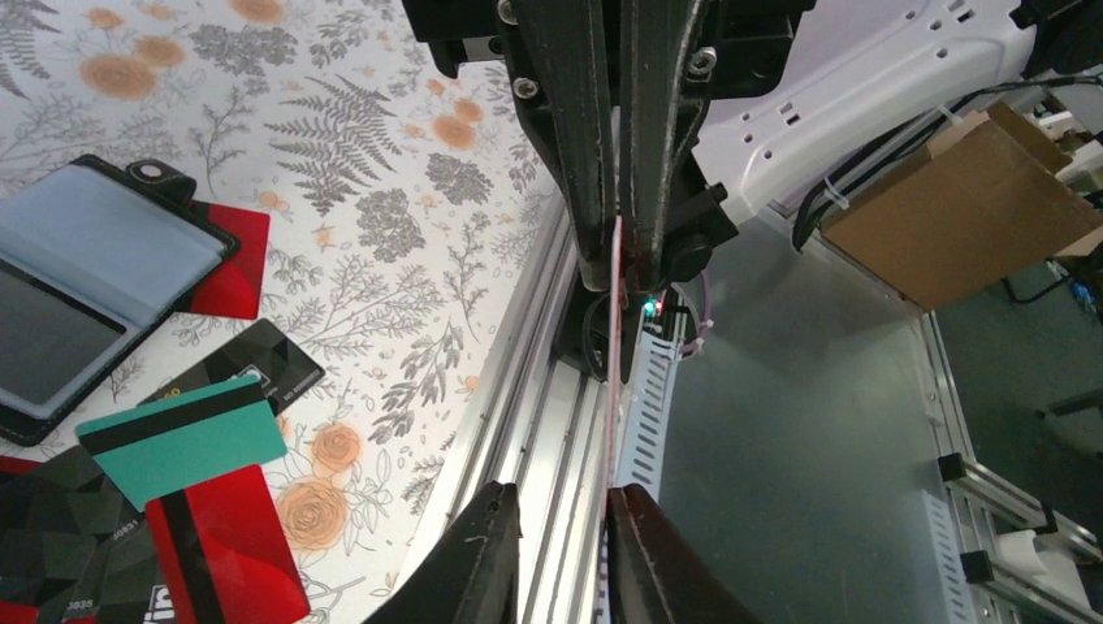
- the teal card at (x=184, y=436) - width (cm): 5
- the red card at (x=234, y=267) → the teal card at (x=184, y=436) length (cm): 11
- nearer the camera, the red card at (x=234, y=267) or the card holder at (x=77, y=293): card holder
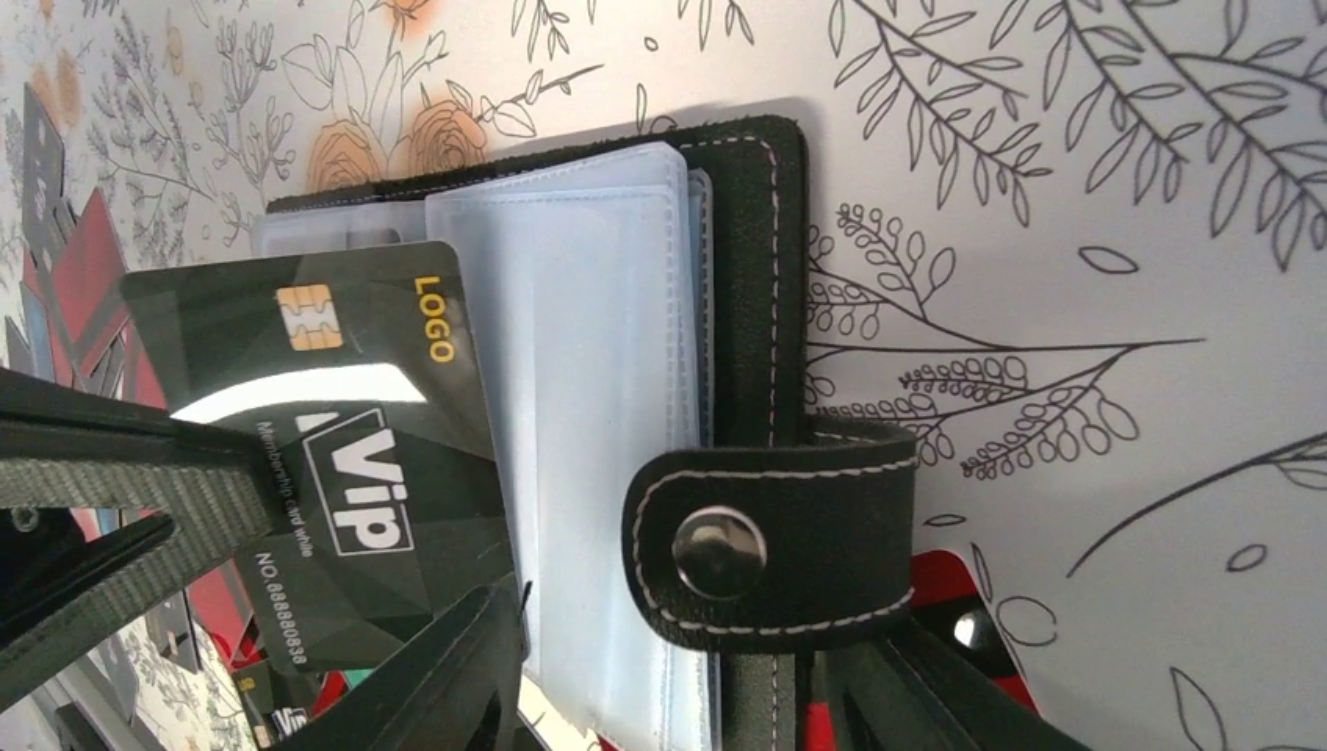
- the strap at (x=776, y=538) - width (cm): 3
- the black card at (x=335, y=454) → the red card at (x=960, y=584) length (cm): 11
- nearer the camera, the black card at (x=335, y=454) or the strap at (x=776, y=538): strap
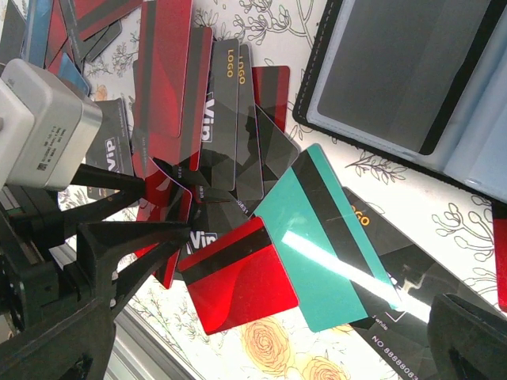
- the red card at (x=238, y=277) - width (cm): 5
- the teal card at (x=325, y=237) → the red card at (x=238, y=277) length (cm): 7
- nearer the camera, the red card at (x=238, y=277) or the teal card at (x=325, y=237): teal card
